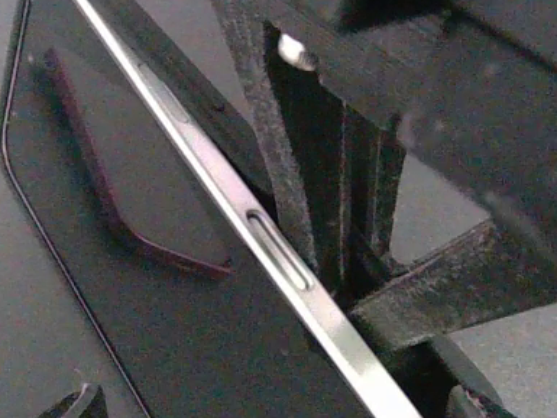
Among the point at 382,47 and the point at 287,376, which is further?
the point at 287,376

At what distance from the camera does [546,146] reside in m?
0.031

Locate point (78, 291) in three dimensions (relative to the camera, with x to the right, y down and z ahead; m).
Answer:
(-0.056, 0.023, 0.157)

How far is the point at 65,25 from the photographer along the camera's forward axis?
127 millimetres

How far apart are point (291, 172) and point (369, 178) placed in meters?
0.021

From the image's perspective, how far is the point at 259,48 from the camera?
7.2cm

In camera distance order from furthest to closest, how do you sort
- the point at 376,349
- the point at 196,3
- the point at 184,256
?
1. the point at 196,3
2. the point at 184,256
3. the point at 376,349

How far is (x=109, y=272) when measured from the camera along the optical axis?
0.468ft

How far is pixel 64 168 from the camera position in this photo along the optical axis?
0.147 metres

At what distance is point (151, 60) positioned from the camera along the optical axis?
0.115 meters

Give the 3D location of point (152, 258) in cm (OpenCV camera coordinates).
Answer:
(-2.8, 1.1, 12.7)

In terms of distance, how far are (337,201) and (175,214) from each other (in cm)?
3.8

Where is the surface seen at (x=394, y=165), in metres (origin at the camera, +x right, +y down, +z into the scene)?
(0.021, -0.008, 0.103)

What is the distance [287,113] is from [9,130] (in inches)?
4.64

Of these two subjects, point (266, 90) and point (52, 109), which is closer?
point (266, 90)

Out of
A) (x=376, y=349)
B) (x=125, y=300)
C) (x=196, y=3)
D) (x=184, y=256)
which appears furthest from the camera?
(x=196, y=3)

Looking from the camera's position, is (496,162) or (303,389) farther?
(303,389)

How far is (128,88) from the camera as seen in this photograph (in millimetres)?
117

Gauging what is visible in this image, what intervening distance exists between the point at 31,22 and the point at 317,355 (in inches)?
4.13

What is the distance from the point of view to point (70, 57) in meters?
0.130

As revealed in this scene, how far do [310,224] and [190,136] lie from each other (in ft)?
0.102

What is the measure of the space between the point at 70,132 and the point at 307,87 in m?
0.081

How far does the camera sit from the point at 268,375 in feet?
0.353
